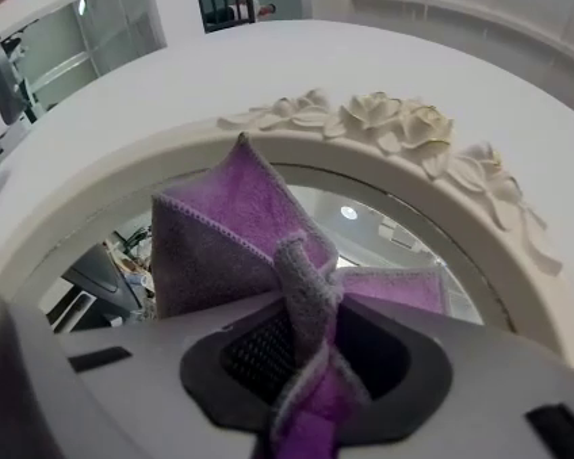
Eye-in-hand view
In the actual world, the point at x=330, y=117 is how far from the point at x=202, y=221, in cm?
Roughly 13.5 centimeters.
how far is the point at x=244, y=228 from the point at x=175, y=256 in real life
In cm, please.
Roughly 4.2 centimeters.
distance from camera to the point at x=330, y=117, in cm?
Roughly 15.9 centimeters.
